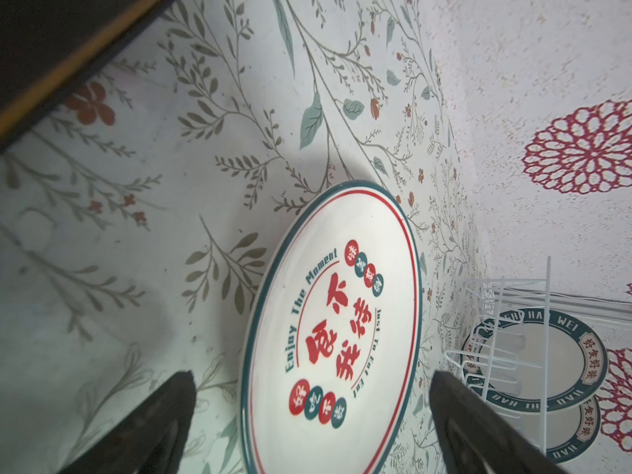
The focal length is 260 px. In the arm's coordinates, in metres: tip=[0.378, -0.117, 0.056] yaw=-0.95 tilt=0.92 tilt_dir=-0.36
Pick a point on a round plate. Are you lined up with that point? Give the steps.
Round plate: pixel (336, 315)
Spot straight below the gripper: (251, 358)
Gap right in the image ≈ 0.081 m
Gap up in the image ≈ -0.002 m
Image right, in the arm's axes = (cos(yaw), sin(yaw)) = (cos(-0.95), sin(-0.95)) = (0.582, -0.813)
Image up, in the arm's axes = (-sin(yaw), cos(yaw)) = (0.813, 0.582)
Move = gap right × image right + gap up × image up = 0.081 × (0.582, -0.813) + (-0.002) × (0.813, 0.582) = (0.046, -0.067) m
New position = tip + move = (0.378, -0.117) + (0.046, -0.067) = (0.424, -0.184) m
Distance to move = √(0.046² + (-0.067)²) = 0.081 m
Lined up (within 0.02 m)? 0.081 ≥ 0.02, so no
